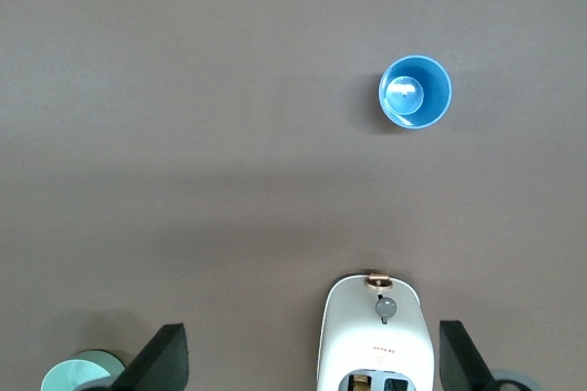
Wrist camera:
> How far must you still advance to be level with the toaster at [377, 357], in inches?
11.3 in
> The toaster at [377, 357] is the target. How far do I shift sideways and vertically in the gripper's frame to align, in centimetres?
right: 5.2 cm, then down: 17.7 cm
